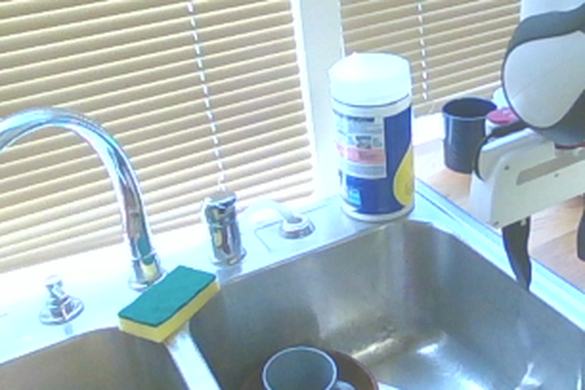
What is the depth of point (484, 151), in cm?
67.7
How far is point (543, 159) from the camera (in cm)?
70.4
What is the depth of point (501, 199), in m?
0.69
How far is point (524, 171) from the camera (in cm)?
69.6
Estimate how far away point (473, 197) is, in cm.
70.6
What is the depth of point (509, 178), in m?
0.69
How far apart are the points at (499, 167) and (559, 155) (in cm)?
7.3
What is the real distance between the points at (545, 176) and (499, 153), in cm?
6.2
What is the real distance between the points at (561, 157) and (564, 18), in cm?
22.1
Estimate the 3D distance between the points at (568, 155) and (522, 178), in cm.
5.6
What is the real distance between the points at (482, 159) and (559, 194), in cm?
10.0
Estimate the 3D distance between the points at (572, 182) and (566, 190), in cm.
0.9
